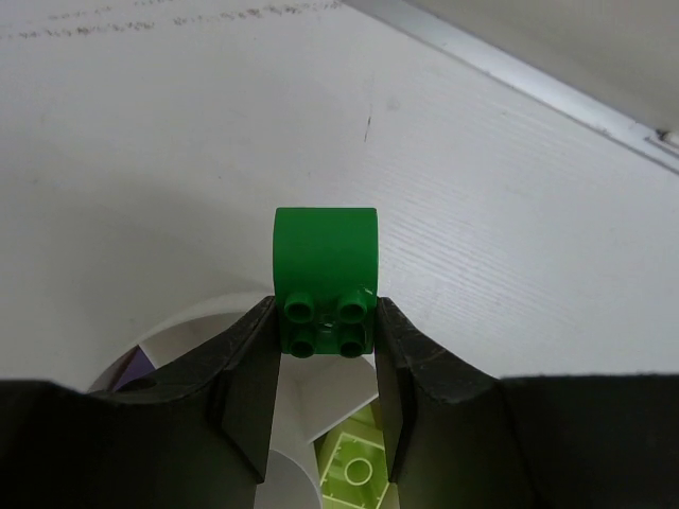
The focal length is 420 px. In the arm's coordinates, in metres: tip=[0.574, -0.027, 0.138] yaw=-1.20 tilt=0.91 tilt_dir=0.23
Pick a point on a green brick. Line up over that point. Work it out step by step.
Green brick: at (326, 270)
Where the gripper would land: (326, 305)
Offset right in the image ~ -0.003 m
Offset up in the image ~ 0.013 m
Image right, in the arm's axes = (cos(yaw), sin(yaw)) = (cos(-1.20), sin(-1.20)) = (0.362, -0.932)
Image up, in the arm's axes = (-sin(yaw), cos(yaw)) = (0.932, 0.362)
Move = offset right * image right + offset up * image up = -0.003 * (0.362, -0.932) + 0.013 * (0.932, 0.362) = (0.011, 0.008) m
New position = tip + move = (0.574, -0.027) + (0.011, 0.008) = (0.585, -0.019) m
Distance to move = sqrt(0.011**2 + 0.008**2) = 0.014 m
Lined up already (within 0.02 m)? 0.014 < 0.02, so yes
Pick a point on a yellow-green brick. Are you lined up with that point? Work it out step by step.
Yellow-green brick: at (355, 467)
Where the gripper would land: (326, 305)
Offset right in the image ~ 0.019 m
Offset up in the image ~ -0.079 m
Image right, in the arm's axes = (cos(yaw), sin(yaw)) = (cos(-1.20), sin(-1.20)) = (0.362, -0.932)
Image up, in the arm's axes = (-sin(yaw), cos(yaw)) = (0.932, 0.362)
Move = offset right * image right + offset up * image up = 0.019 * (0.362, -0.932) + (-0.079) * (0.932, 0.362) = (-0.067, -0.046) m
New position = tip + move = (0.574, -0.027) + (-0.067, -0.046) = (0.507, -0.073) m
Distance to move = sqrt((-0.067)**2 + (-0.046)**2) = 0.081 m
Lined up (within 0.02 m)? 0.081 >= 0.02, so no
